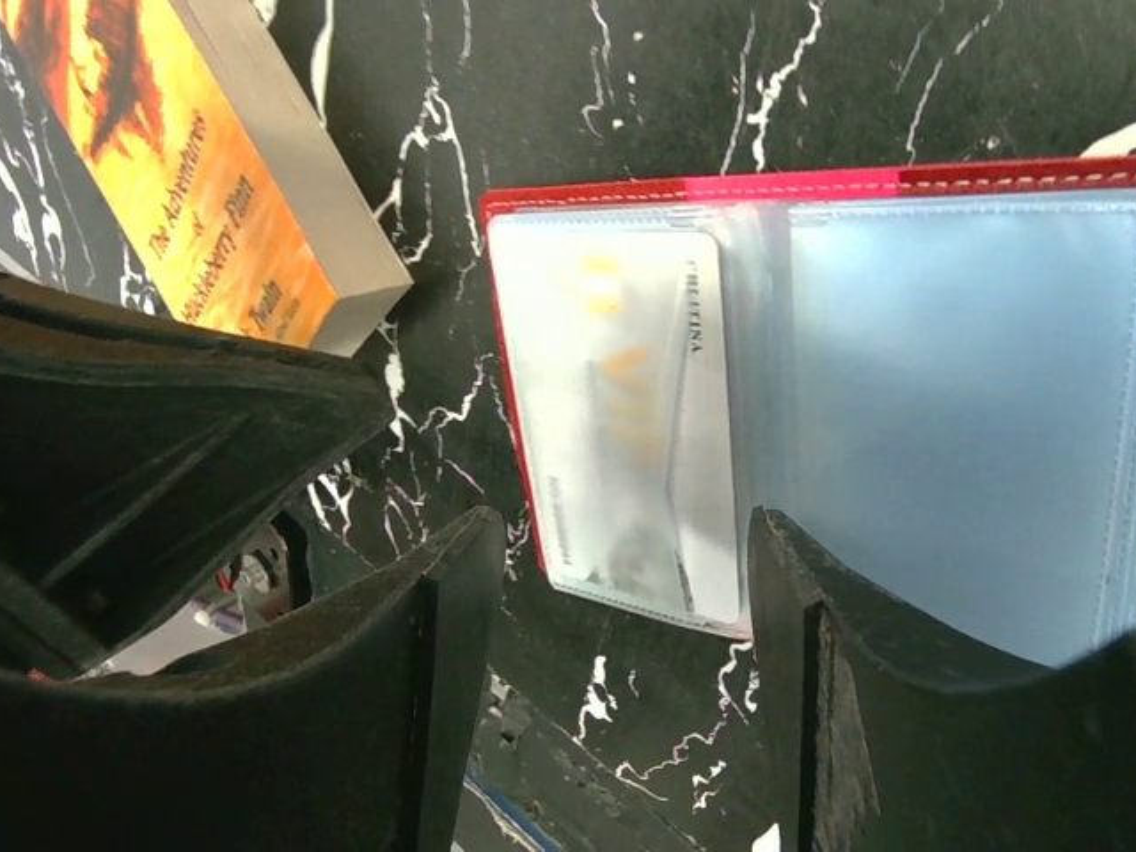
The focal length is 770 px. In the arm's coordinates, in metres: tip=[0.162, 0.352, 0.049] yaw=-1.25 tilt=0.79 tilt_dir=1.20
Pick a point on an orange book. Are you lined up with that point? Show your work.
Orange book: at (197, 185)
Spot straight below the gripper: (685, 484)
Error right in the picture ≈ -0.167 m
Error up in the picture ≈ 0.053 m
Picture right, in the arm's axes = (cos(yaw), sin(yaw)) = (cos(-1.25), sin(-1.25)) = (0.315, -0.949)
Picture up, in the arm's axes = (-sin(yaw), cos(yaw)) = (0.949, 0.315)
Move = error right × picture right + error up × picture up = -0.167 × (0.315, -0.949) + 0.053 × (0.949, 0.315) = (-0.002, 0.175) m
Target = tip + move = (0.162, 0.352) + (-0.002, 0.175) = (0.160, 0.527) m
Distance to move = √((-0.002)² + 0.175²) = 0.175 m
Lined up (within 0.02 m)? 0.175 ≥ 0.02, so no
